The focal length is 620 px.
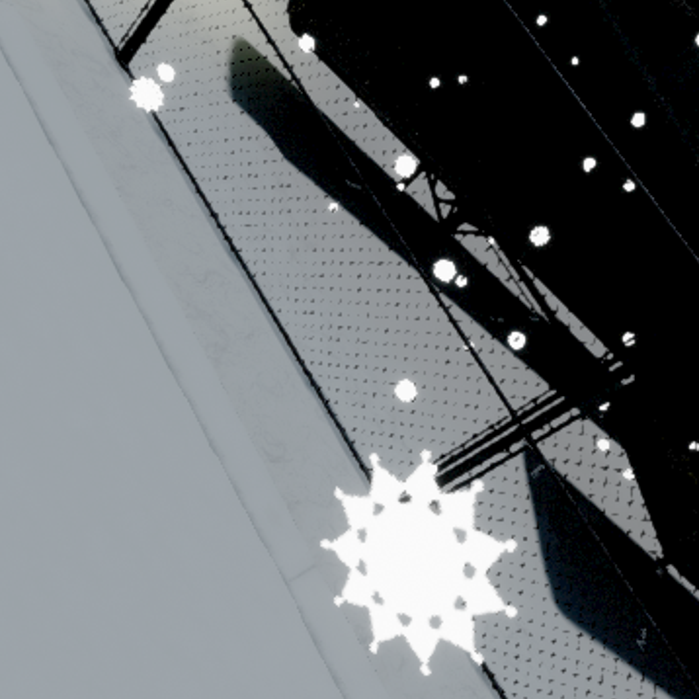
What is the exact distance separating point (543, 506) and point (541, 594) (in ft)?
5.25

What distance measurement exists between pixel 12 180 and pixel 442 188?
11236 millimetres

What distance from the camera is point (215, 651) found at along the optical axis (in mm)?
3188

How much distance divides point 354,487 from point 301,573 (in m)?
1.27

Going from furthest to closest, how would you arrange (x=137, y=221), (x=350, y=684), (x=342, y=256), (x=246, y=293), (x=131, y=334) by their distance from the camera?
(x=342, y=256) → (x=246, y=293) → (x=137, y=221) → (x=131, y=334) → (x=350, y=684)

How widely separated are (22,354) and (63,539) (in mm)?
1057

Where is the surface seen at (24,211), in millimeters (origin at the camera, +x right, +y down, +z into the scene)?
(-2014, -846, 4070)

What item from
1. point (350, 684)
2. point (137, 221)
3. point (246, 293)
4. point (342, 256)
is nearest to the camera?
point (350, 684)

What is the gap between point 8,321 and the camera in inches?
138

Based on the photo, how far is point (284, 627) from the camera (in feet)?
11.7

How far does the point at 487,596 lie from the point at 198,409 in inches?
147

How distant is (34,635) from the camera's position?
2663 millimetres

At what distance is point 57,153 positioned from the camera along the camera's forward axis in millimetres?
4631

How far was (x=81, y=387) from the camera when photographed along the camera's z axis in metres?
3.57

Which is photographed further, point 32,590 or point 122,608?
point 122,608

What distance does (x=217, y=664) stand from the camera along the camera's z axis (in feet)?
10.4

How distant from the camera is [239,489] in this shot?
3.93 meters

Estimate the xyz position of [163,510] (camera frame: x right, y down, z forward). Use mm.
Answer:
(-1018, 896, 3467)

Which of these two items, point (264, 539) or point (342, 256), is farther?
point (342, 256)

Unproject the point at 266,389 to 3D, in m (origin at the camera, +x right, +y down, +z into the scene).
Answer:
(-0.65, 0.33, 5.02)

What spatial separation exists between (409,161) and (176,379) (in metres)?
2.26

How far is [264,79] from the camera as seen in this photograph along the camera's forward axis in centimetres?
965

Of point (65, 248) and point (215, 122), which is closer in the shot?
point (65, 248)
